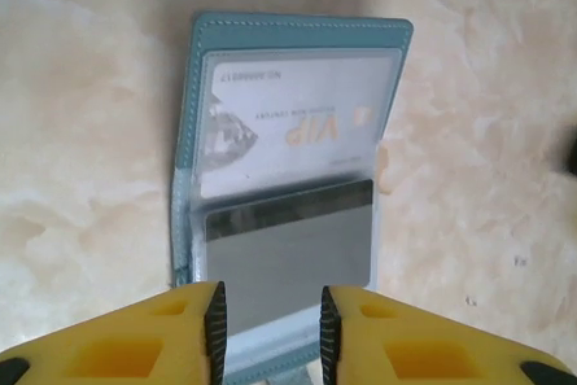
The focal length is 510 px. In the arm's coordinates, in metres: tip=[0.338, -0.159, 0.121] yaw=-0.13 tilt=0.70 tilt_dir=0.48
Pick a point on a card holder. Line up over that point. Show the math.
Card holder: pixel (288, 95)
Going straight down, the gripper lands at: (102, 199)
Gap right in the picture: about 0.064 m
Gap up in the picture: about 0.037 m
Picture right, in the arm's axes = (cos(yaw), sin(yaw)) = (cos(-0.13), sin(-0.13)) = (0.992, -0.130)
Picture up, in the arm's axes = (-sin(yaw), cos(yaw)) = (0.130, 0.992)
Move = gap right * picture right + gap up * picture up = 0.064 * (0.992, -0.130) + 0.037 * (0.130, 0.992) = (0.068, 0.028) m
Goal = tip + move = (0.338, -0.159) + (0.068, 0.028) = (0.406, -0.131) m
Length of the move = sqrt(0.068^2 + 0.028^2) = 0.074 m
Lined up already (within 0.02 m)? 0.074 >= 0.02, so no
